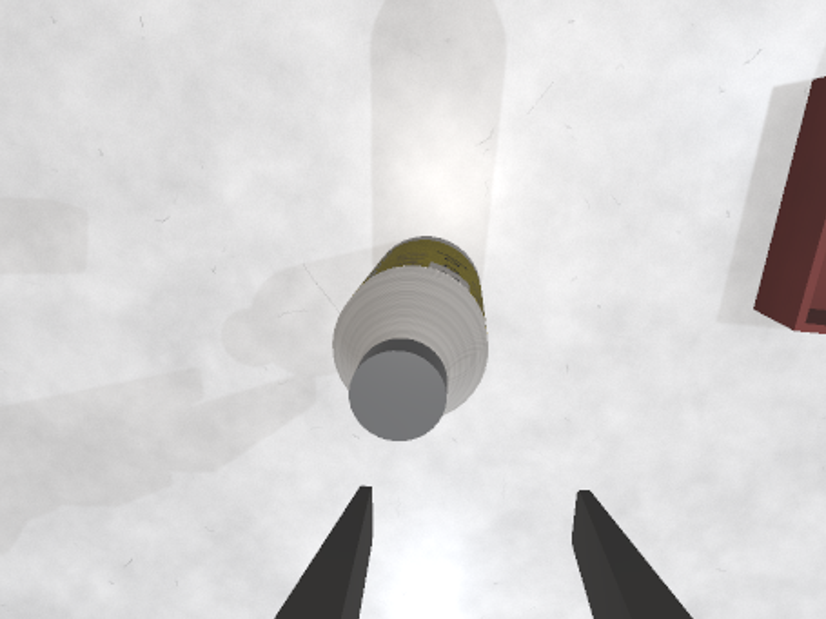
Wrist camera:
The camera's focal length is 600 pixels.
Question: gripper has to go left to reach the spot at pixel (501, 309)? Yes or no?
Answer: no

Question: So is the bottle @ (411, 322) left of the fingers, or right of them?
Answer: left

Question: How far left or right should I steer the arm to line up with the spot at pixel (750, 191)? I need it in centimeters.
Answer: right 15.2

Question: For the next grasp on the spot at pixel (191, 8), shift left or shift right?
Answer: left

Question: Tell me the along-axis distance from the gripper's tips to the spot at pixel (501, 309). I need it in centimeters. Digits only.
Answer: 18.6

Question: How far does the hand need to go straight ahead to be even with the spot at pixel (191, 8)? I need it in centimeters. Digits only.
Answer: 19.4

